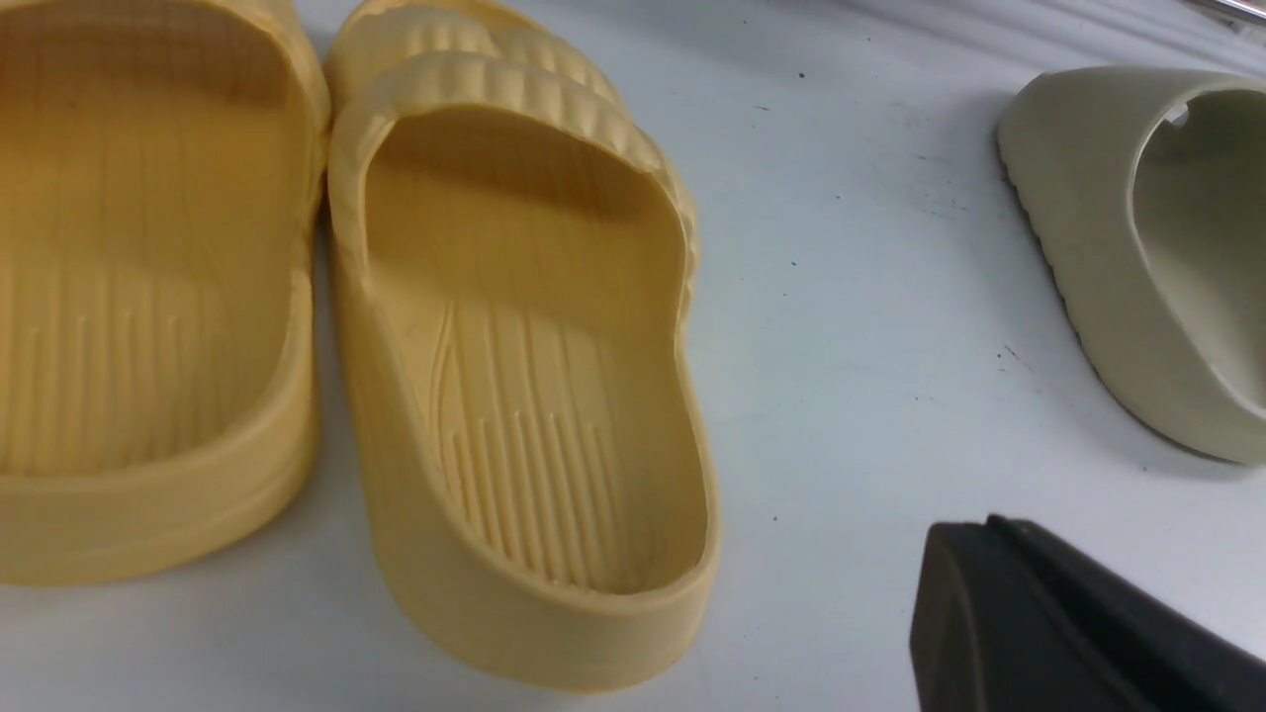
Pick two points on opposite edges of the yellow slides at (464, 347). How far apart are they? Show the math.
Physical span ≈ 8.9 cm
Opposite edges: (342, 357), (685, 330)
Span in the image = √((685 − 342)² + (357 − 330)²) = 344 px
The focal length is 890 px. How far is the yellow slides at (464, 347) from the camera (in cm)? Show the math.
Distance = focal length × physical span / span in the image = 890 × 8.9 / 344 = 23.0 cm
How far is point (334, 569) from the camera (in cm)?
20.0
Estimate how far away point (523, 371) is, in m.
0.236
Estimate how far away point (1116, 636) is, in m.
0.091
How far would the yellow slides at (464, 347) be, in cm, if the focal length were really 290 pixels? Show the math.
Distance = focal length × physical span / span in the image = 290 × 8.9 / 344 = 7.5 cm
